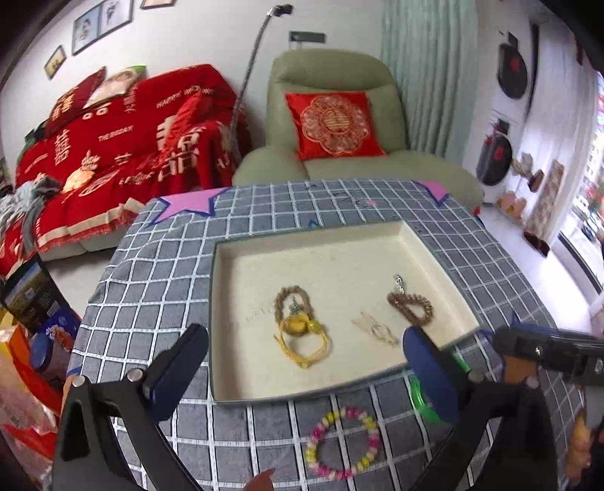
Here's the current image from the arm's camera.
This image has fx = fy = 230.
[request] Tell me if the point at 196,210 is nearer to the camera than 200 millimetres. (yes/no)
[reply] No
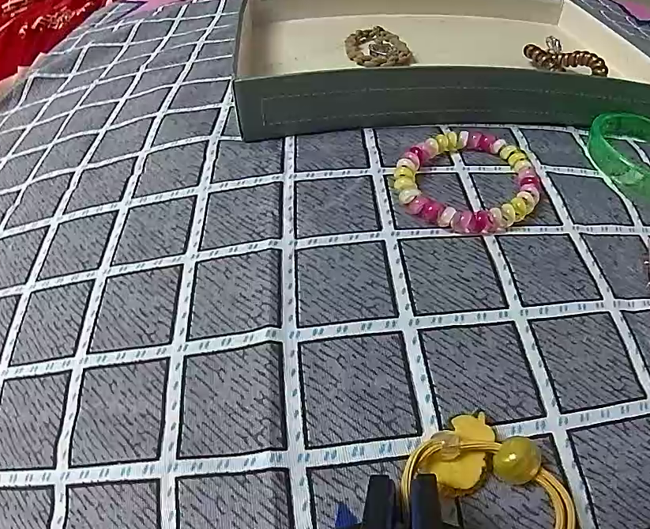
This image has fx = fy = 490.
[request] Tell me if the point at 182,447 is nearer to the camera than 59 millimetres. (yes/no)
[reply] No
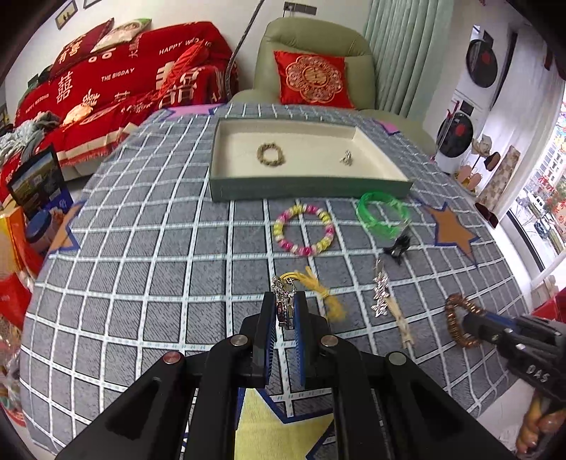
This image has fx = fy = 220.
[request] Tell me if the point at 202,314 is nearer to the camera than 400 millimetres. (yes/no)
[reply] Yes
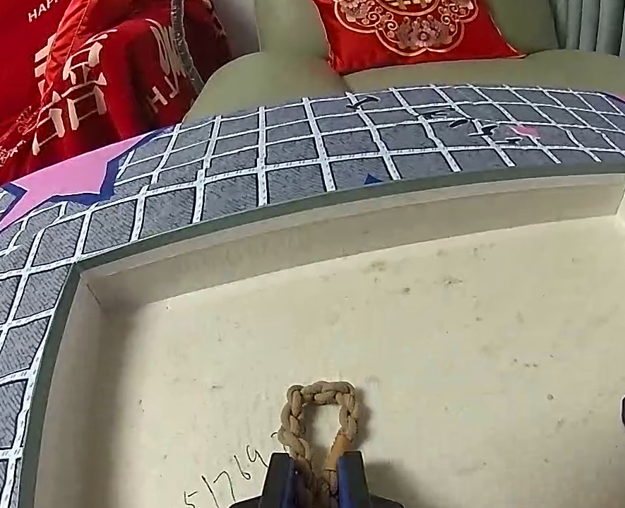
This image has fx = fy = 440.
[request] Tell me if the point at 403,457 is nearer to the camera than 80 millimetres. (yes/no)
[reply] No
